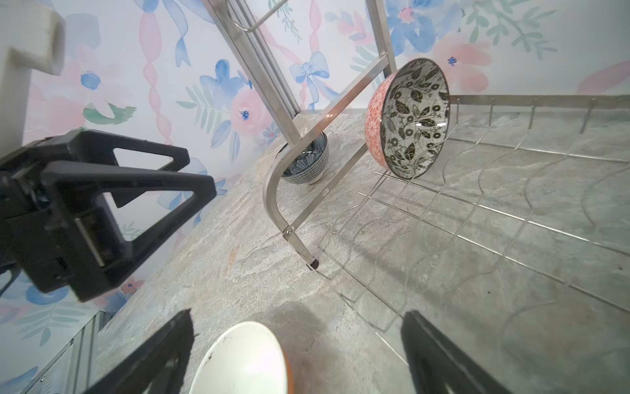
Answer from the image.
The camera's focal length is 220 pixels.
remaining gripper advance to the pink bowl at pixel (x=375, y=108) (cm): 17.6
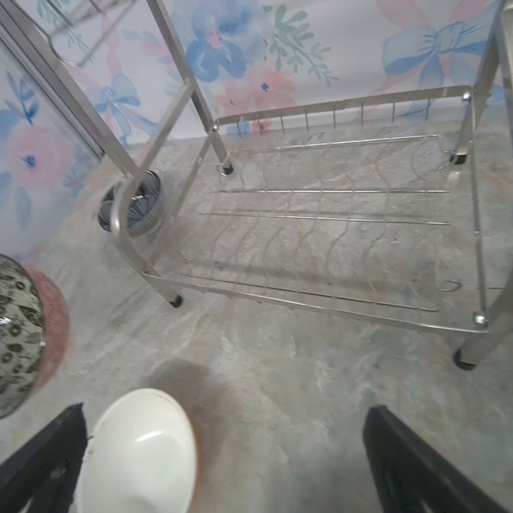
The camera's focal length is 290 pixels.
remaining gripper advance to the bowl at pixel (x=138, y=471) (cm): 11.1
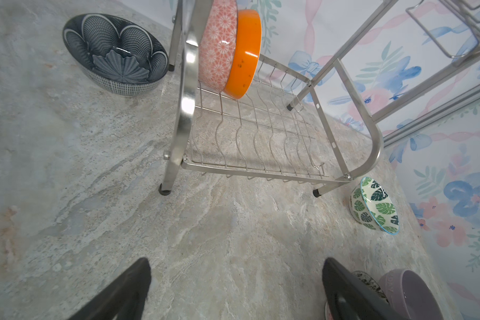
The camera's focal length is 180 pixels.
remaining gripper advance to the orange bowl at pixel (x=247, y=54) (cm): 21.1
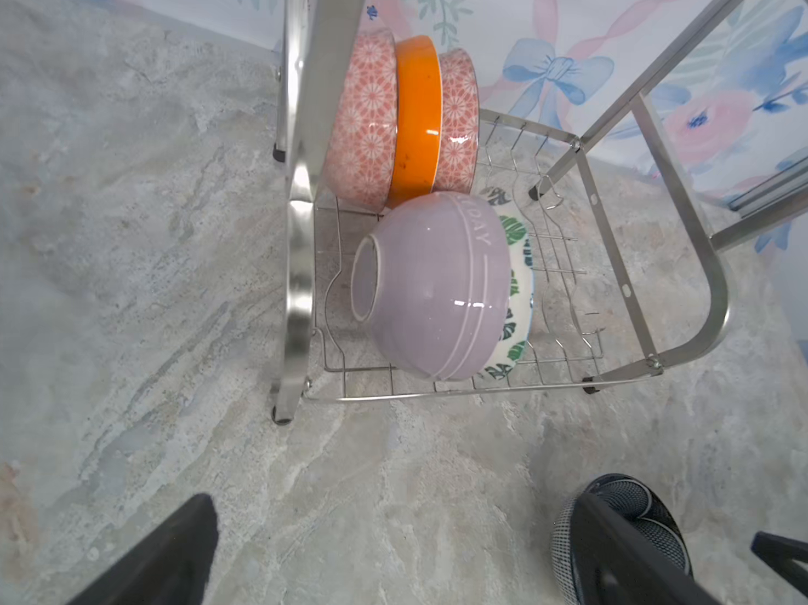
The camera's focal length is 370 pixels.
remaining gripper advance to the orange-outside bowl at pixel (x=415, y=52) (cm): 21.6
